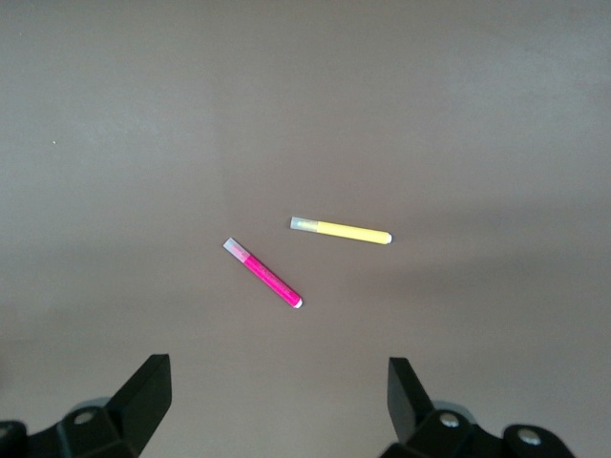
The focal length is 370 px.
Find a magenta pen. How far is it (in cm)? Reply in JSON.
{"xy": [255, 266], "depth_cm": 49.8}
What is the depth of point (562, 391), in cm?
52.8
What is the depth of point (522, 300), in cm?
50.2
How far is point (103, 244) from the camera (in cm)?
50.4
